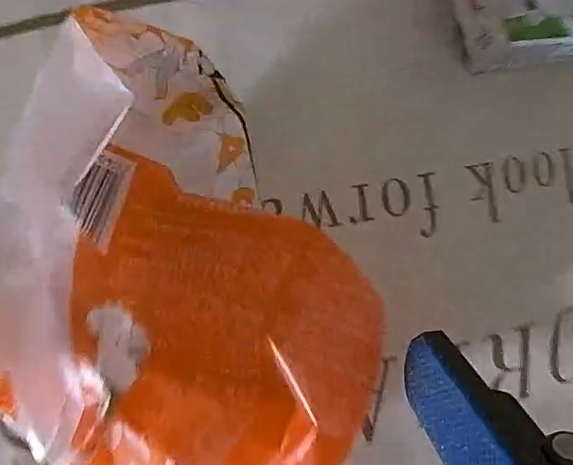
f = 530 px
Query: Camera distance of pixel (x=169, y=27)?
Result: About 13.1 cm from the camera.
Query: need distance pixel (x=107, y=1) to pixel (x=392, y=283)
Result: That's roughly 11.0 cm.
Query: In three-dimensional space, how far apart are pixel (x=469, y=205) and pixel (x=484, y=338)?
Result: Approximately 3.8 cm.
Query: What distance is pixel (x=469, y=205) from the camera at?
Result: About 13.8 cm.
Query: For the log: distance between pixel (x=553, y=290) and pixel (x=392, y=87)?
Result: The distance is about 7.8 cm.
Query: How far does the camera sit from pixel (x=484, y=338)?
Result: 14.3 cm or so.
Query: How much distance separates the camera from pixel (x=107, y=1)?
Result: I'd say 13.0 cm.
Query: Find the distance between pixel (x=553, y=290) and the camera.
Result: 14.4 cm or so.
